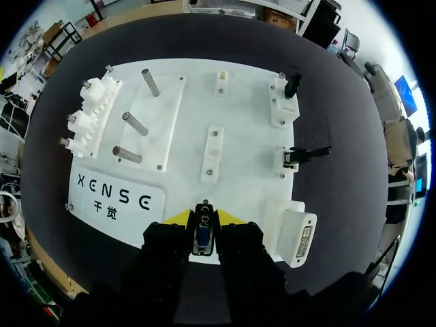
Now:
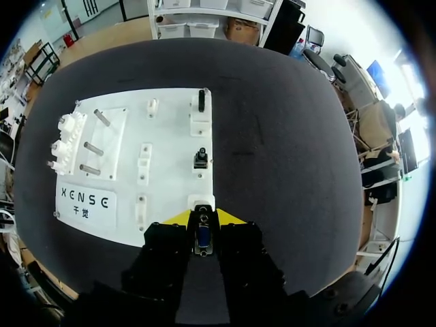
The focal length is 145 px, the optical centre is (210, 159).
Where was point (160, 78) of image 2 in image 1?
[223, 52]
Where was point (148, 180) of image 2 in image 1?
[216, 176]
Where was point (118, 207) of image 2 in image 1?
[166, 210]
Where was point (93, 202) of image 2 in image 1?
[126, 200]
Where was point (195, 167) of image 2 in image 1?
[284, 165]
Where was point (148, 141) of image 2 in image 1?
[218, 123]
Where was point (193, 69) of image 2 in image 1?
[259, 49]
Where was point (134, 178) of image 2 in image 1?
[196, 172]
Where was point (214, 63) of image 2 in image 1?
[279, 48]
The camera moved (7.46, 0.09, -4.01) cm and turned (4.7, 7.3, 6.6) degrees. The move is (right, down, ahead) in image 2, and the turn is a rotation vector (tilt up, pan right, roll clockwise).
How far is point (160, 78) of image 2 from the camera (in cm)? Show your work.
Same point in image 1: (223, 52)
Lens distortion: too large to triangulate
Depth ~ 23.9 cm
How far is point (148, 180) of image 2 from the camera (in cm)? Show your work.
Same point in image 1: (216, 176)
Lens distortion: too large to triangulate
Depth ~ 18.1 cm
